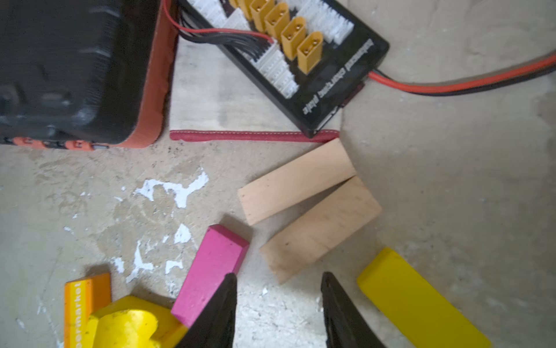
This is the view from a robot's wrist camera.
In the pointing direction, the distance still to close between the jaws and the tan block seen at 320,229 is 3.0 cm.
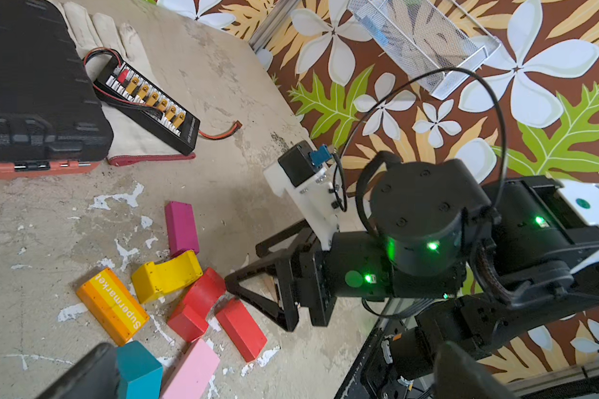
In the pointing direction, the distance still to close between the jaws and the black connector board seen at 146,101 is 35.5 cm.
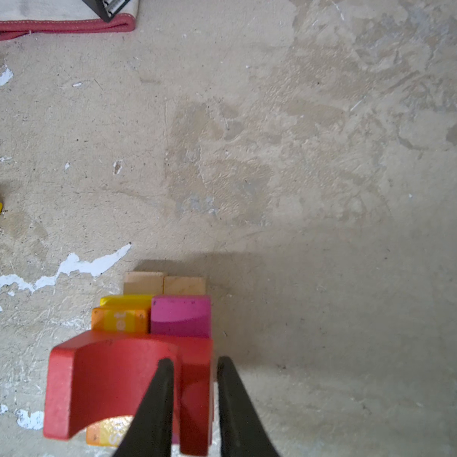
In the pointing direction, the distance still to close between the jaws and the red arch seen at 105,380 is 0.6 cm.
